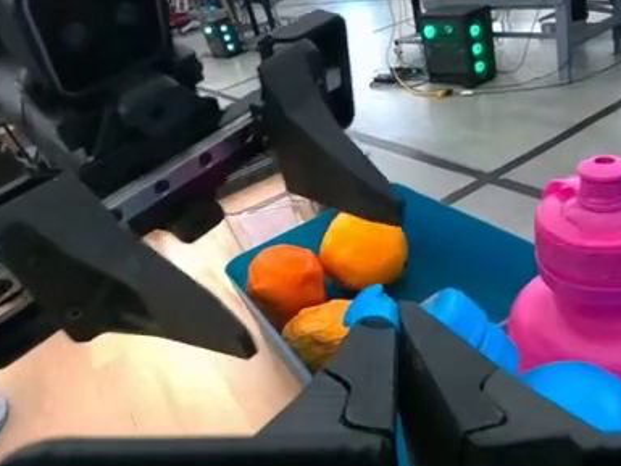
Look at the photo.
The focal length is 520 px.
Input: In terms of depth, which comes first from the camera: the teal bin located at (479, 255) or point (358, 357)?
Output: point (358, 357)
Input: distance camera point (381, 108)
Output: about 3.54 m
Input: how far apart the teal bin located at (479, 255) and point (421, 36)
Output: about 3.53 m
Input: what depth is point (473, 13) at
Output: about 3.26 m
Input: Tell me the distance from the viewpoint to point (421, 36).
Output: about 3.60 m
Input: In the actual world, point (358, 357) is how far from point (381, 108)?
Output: about 3.60 m
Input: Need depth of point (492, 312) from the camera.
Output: about 0.40 m
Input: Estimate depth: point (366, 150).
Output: about 3.00 m
